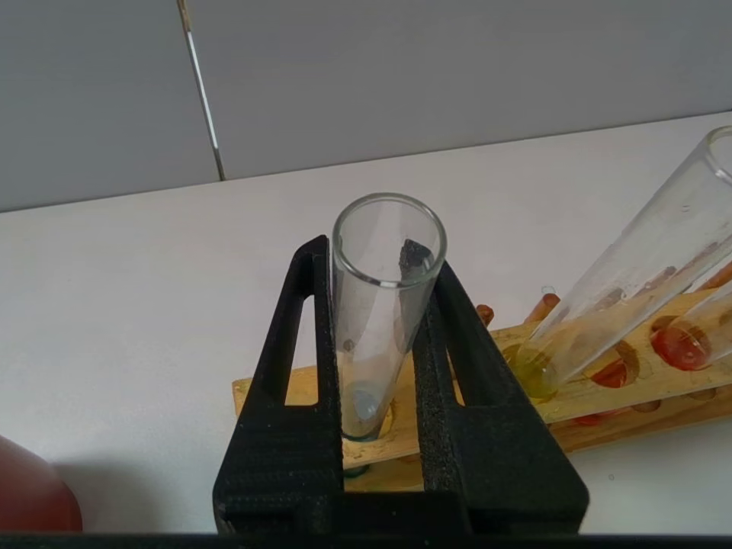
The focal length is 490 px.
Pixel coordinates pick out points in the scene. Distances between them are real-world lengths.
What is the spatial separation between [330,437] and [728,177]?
8.3cm

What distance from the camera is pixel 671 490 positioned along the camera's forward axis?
0.25 metres

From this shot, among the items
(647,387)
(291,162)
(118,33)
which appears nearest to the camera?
(647,387)

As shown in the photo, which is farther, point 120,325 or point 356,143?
point 356,143

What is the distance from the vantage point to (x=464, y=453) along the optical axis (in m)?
0.07

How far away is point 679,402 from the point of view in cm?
24.8

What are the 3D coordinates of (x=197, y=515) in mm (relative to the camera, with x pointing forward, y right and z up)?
(222, -78, -112)

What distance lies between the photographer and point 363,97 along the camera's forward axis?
0.31m

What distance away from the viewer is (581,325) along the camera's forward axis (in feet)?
0.46

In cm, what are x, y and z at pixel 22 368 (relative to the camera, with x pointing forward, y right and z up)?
(25.4, -18.9, -5.2)

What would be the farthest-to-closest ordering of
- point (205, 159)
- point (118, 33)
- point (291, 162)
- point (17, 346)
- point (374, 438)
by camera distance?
1. point (291, 162)
2. point (205, 159)
3. point (17, 346)
4. point (118, 33)
5. point (374, 438)

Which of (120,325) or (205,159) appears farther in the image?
(205,159)

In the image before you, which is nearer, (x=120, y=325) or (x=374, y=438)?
(x=374, y=438)

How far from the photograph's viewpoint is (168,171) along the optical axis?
32.1cm

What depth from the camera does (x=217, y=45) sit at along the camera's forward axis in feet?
0.84

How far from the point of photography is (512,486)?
0.07 m

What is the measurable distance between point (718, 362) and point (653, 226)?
110 mm

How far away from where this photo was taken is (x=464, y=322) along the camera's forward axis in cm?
10.1

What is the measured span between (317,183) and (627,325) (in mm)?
249

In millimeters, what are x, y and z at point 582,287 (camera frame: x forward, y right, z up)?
(138, 58, -3)

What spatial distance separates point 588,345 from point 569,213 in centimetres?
22.3

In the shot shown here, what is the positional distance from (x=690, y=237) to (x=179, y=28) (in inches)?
9.61

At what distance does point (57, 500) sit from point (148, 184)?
206 mm
